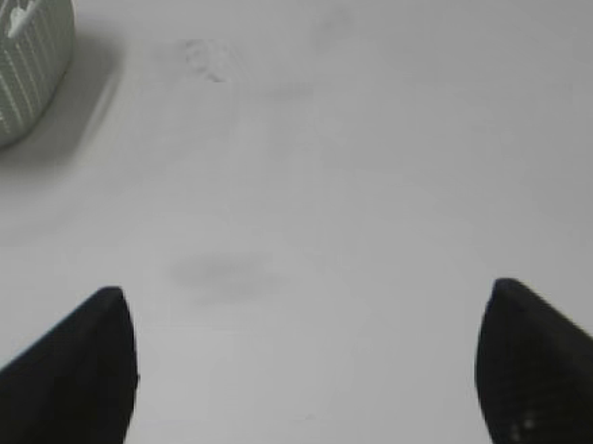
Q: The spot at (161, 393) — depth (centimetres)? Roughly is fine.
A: approximately 36 centimetres
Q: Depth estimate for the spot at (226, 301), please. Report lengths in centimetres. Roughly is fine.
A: approximately 39 centimetres
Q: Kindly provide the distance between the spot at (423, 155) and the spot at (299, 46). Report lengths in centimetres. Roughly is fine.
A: approximately 15 centimetres
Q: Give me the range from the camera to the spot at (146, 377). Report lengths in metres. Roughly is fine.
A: approximately 0.37 metres
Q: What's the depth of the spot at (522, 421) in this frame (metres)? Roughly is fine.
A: approximately 0.10 metres
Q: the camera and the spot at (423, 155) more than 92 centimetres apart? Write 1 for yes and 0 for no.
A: 0
